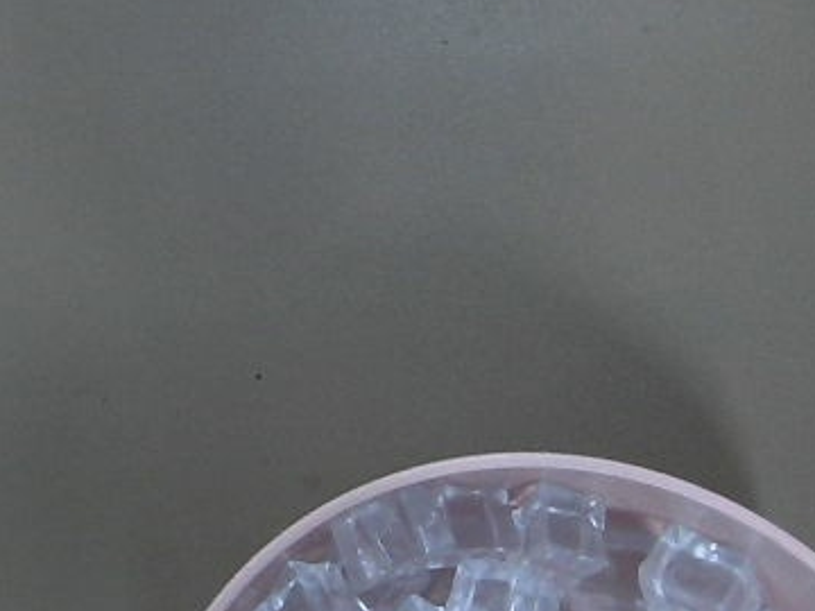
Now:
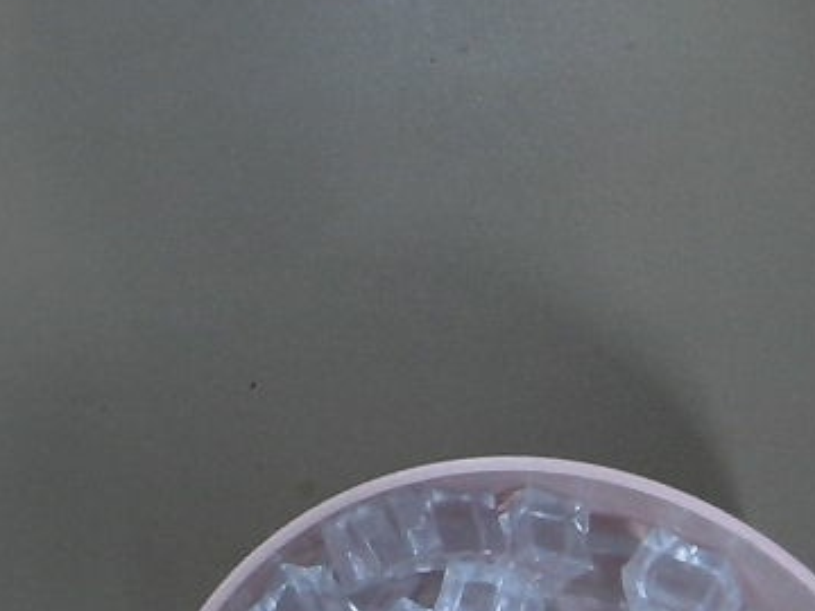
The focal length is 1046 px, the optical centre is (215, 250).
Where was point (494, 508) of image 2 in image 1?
[507, 503]
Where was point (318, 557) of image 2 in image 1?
[326, 554]
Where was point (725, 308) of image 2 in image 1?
[743, 298]
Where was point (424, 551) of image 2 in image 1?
[436, 548]
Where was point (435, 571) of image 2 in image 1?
[447, 568]
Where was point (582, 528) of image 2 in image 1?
[598, 524]
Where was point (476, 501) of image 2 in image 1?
[489, 496]
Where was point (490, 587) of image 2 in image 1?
[503, 584]
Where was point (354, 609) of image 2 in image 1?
[363, 607]
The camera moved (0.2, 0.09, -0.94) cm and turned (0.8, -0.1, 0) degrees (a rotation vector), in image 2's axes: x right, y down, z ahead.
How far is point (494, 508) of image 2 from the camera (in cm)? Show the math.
In image 1: (507, 503)
Lens distortion: small
Without the rotation = (507, 503) rotated by (-0.8, 0.1, 0) degrees = (510, 519)
Shift in x = 510 - 494 = 16 px
Pixels from centre = 510 - 215 = 295 px
Depth = (focal length × move right - pixels from centre × move ahead) / shift = (1046 × 0.2 - 295 × (-0.94)) / 16 = (209.2 - (-277.3)) / 16 = 486.5 / 16 = 30.4 cm
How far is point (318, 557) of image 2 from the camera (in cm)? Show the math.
In image 1: (326, 554)
Lens distortion: small
Without the rotation = (326, 554) rotated by (-0.8, 0.1, 0) degrees = (328, 570)
Shift in y = 570 - 557 = 13 px
Pixels from centre = 570 - 250 = 320 px
Depth = (focal length × move down - pixels from centre × move ahead) / shift = (1046 × 0.09 - 320 × (-0.94)) / 13 = (94.14 - (-300.8)) / 13 = 394.94 / 13 = 30.4 cm
